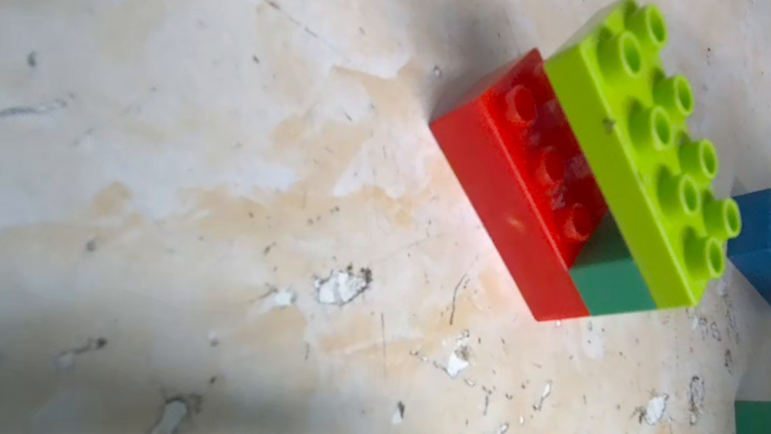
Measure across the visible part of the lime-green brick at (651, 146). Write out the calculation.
Actual size: about 6.0 cm
Opposite edges: (593, 20), (713, 278)
Size in pixels = sqrt((713 - 593)^2 + (278 - 20)^2) = 285 px
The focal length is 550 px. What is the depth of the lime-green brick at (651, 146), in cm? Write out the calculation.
Distance = focal length * actual size / size in pixels = 550 * 6.0 / 285 = 11.6 cm
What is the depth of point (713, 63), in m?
0.283
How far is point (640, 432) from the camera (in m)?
0.197
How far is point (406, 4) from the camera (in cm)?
14.5
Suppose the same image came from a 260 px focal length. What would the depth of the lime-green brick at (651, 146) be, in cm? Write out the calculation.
Distance = focal length * actual size / size in pixels = 260 * 6.0 / 285 = 5.5 cm
